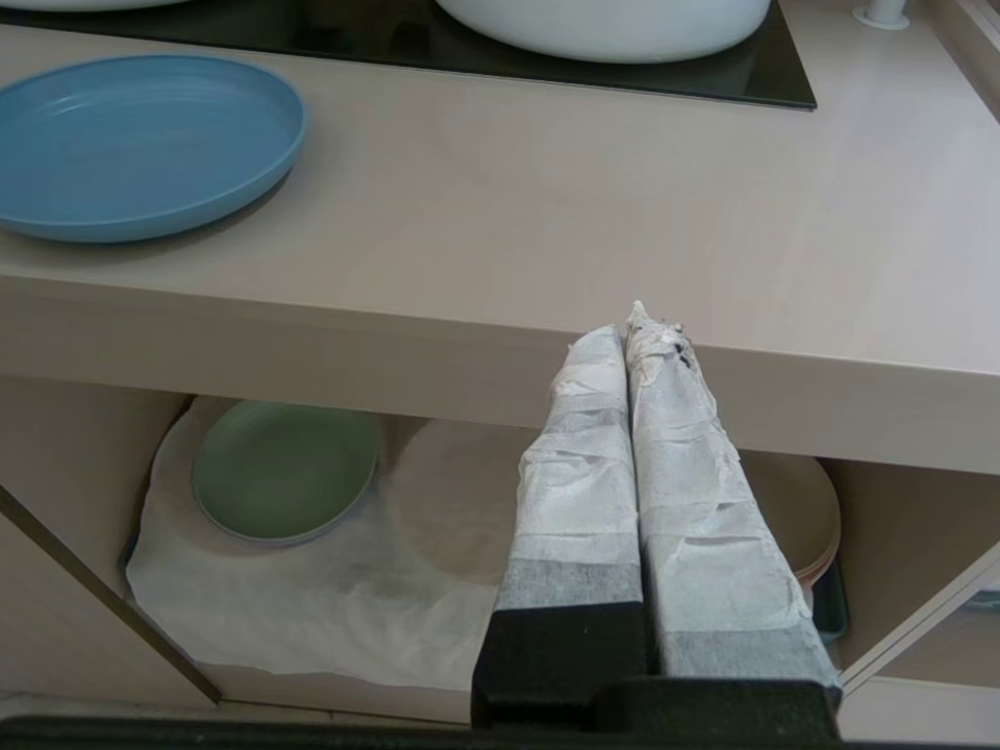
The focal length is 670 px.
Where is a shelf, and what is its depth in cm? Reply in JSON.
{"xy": [942, 521], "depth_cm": 57.8}
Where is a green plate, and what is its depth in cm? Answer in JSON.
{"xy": [280, 470], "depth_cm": 75.4}
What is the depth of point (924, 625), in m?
0.625
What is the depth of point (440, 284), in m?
0.352
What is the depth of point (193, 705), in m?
0.968
